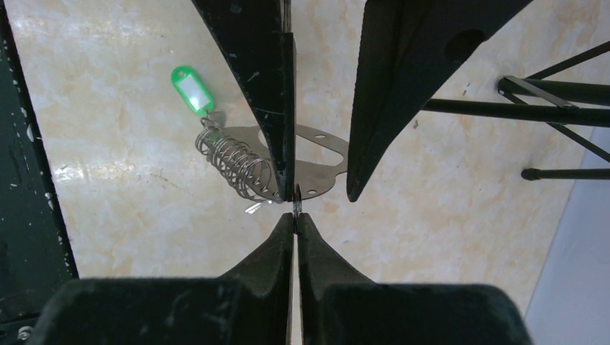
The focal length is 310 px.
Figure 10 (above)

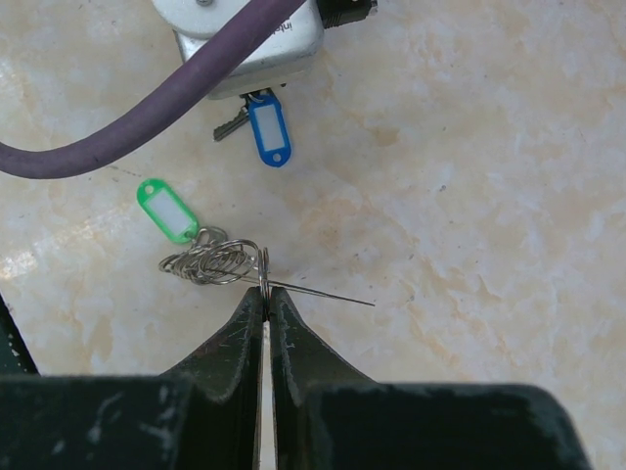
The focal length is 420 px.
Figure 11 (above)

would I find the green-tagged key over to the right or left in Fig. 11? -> left
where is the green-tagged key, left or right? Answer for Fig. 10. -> left
